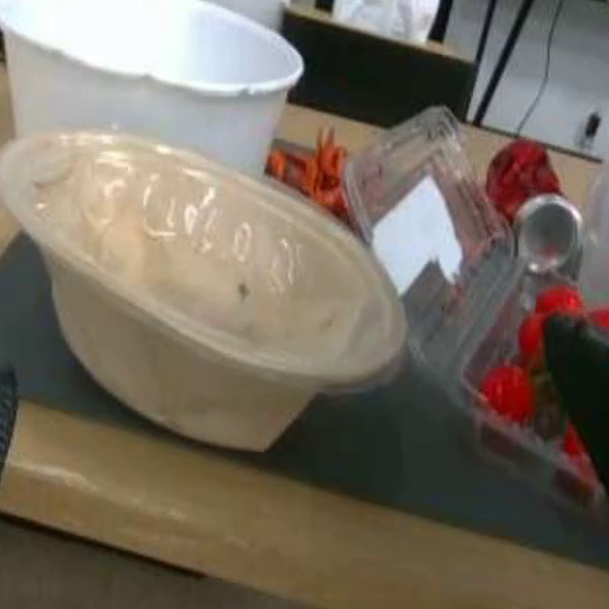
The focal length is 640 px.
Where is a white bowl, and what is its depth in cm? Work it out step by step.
Pixel: (207, 88)
Edge pixels: (6, 47), (287, 94)
Apparent span = √((287 − 6)² + (94 − 47)²) = 285 px
True span ≈ 17.5 cm
Distance = focal length × true span / apparent span = 640 × 17.5 / 285 = 39.3 cm
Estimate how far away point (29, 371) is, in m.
0.299
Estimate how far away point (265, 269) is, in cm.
33.0
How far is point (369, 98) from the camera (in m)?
0.714
